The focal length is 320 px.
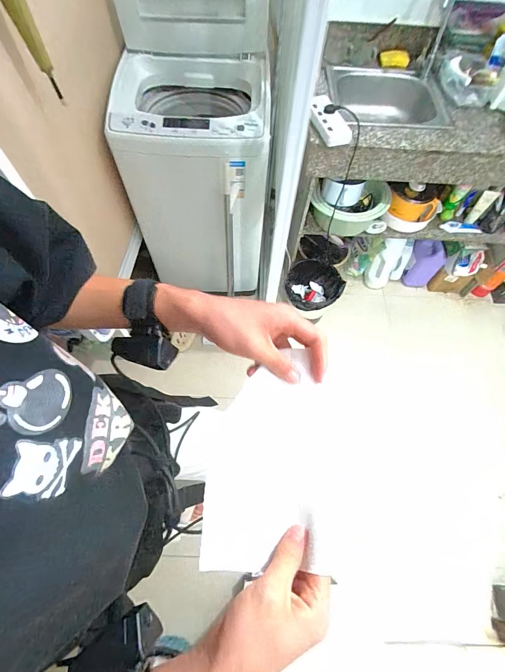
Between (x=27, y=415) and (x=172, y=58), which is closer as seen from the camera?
(x=27, y=415)

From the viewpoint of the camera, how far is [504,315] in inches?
65.78

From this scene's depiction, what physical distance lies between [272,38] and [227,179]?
0.572 metres

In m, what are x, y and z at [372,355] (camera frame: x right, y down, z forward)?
(0.649, 0.104, 1.729)

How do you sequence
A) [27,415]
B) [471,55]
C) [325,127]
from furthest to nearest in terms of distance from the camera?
[471,55]
[325,127]
[27,415]

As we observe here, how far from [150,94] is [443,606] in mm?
2167

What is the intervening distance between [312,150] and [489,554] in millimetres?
1646

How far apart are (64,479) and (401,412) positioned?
1.653m

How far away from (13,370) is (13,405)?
24 millimetres

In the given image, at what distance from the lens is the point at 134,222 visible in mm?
1299

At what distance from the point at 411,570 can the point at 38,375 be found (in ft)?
5.326

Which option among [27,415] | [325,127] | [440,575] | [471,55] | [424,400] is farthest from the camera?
[424,400]

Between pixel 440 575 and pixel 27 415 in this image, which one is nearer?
pixel 27 415

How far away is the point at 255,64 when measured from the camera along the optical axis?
103.8 centimetres

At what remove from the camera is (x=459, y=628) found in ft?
3.867

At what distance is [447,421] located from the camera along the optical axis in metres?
1.561

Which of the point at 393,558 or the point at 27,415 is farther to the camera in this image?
the point at 393,558

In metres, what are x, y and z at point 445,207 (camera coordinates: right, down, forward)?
(0.830, -0.555, 1.375)

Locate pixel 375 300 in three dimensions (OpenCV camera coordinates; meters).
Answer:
(0.656, -0.190, 1.707)

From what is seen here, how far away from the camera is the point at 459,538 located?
4.293ft

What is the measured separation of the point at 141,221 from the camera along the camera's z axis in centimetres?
124.4

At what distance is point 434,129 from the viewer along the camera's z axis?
104.1cm

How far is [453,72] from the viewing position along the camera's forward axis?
118.2cm
